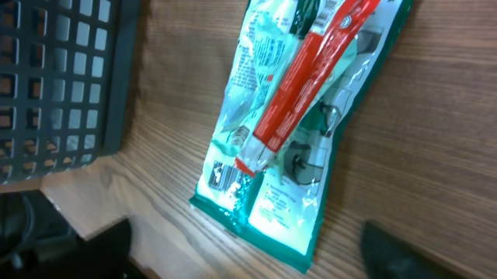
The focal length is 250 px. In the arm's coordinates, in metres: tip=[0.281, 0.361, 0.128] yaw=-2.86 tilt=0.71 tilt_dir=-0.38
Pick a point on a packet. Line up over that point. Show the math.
Packet: pixel (273, 214)
Spot straight below the gripper: (340, 179)
Offset right in the image ~ -0.055 m
Offset up in the image ~ -0.035 m
Image right, in the arm's axes = (cos(yaw), sin(yaw)) = (cos(-2.86), sin(-2.86)) = (-0.961, -0.278)
Image up, in the arm's axes = (-sin(yaw), cos(yaw)) = (0.278, -0.961)
Move = offset right * image right + offset up * image up = -0.055 * (-0.961, -0.278) + (-0.035) * (0.278, -0.961) = (0.043, 0.049) m
Target = tip + move = (0.281, 0.361) + (0.043, 0.049) = (0.324, 0.410) m
Length of the move = sqrt(0.043**2 + 0.049**2) = 0.065 m
Lined up to begin with (within 0.02 m)? 0.065 >= 0.02, so no
